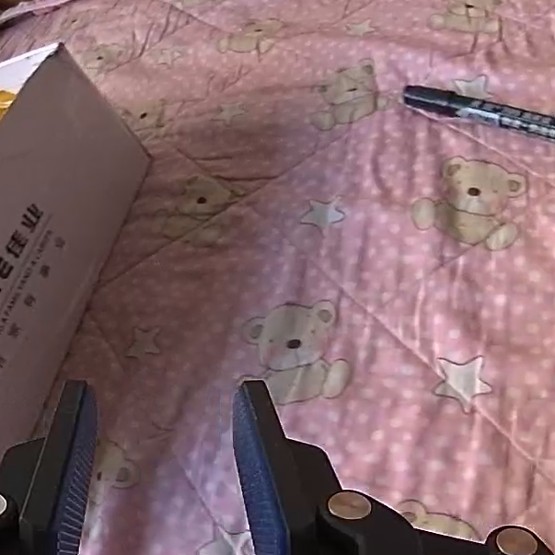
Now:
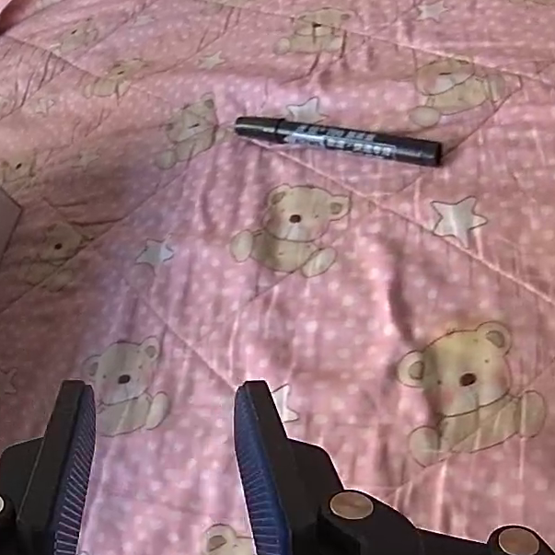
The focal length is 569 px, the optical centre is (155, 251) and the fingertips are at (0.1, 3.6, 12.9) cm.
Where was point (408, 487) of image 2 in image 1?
out of view
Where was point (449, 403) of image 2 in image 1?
out of view
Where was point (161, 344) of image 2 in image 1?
[337, 309]
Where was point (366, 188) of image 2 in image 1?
[541, 169]
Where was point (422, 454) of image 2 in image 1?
out of view
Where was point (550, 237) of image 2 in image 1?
out of view
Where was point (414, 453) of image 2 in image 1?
out of view
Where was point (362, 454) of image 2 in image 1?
out of view
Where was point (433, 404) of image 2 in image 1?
out of view
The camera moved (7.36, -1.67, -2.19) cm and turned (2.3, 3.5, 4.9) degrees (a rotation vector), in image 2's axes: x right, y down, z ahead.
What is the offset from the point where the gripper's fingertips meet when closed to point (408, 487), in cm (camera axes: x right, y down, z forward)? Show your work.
In image 1: out of view, so can't triangulate
Depth by eye ≈ 19.2 cm
Right of the camera ≈ 9.8 cm
Down from the camera ≈ 9.2 cm
From the fingertips = (right, down, depth) − fingertips = (9.8, 9.2, 19.2) − (0.1, 3.6, 12.9) = (9.7, 5.6, 6.3) cm
Between the fingers? no
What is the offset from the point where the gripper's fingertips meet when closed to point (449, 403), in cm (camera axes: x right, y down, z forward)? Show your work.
In image 1: out of view, so can't triangulate
Depth by eye ≈ 20.2 cm
Right of the camera ≈ 11.9 cm
Down from the camera ≈ 6.1 cm
From the fingertips = (right, down, depth) − fingertips = (11.9, 6.1, 20.2) − (0.1, 3.6, 12.9) = (11.8, 2.5, 7.3) cm
Between the fingers? no
